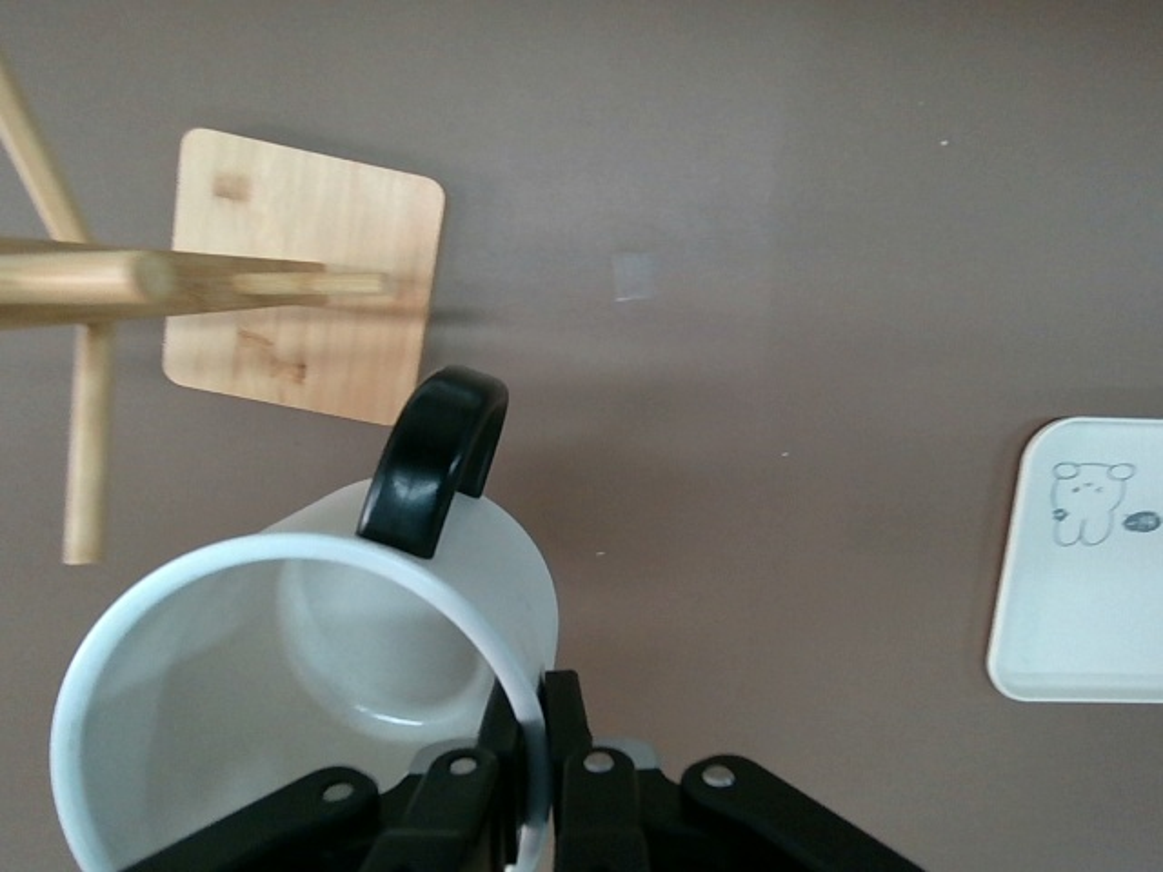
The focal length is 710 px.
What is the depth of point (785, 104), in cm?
43.9
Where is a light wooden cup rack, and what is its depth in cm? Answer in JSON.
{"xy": [293, 286], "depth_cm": 31.2}
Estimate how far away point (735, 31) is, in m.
0.429
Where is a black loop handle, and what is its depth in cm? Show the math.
Position in the image: (442, 444)
Opposite edges: (404, 549), (469, 368)
Size in pixels = sqrt((469 - 404)^2 + (549 - 368)^2) = 192 px
True size ≈ 4.0 cm
Depth = focal length * true size / size in pixels = 710 * 4.0 / 192 = 14.8 cm
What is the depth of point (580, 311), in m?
0.463
